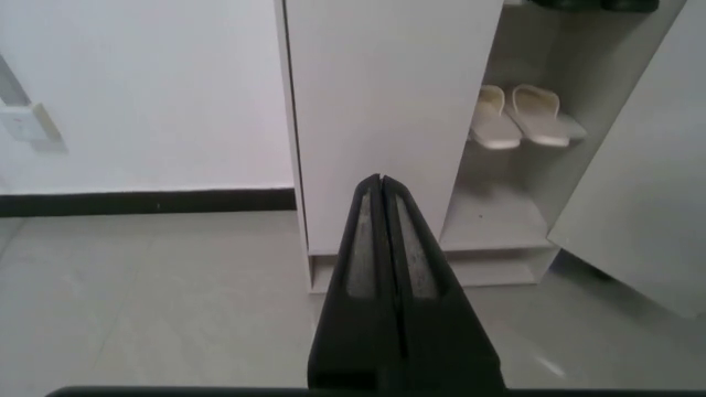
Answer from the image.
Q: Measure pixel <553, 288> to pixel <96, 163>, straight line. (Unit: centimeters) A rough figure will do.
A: It's about 101 cm.
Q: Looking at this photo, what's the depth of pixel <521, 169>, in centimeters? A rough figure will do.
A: The camera is 78 cm from pixel <521, 169>.
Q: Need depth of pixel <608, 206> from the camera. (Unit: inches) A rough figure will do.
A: That's 22 in.
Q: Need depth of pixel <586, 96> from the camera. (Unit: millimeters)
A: Somewhere near 574 mm.
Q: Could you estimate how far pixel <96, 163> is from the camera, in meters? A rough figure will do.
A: Estimated at 0.78 m.
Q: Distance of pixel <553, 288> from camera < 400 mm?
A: No
